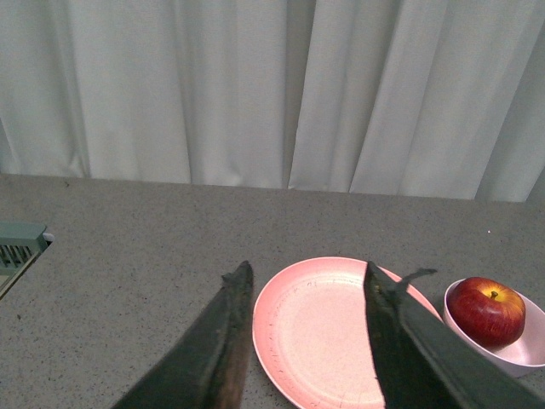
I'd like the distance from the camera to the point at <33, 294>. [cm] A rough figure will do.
44 centimetres.
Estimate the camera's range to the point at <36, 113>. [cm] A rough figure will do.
63 centimetres.
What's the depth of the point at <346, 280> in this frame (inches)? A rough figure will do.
19 inches.
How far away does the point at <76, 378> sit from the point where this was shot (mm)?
353 millimetres.
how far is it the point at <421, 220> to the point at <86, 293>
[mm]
569 millimetres.
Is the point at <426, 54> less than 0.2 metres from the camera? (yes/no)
No.
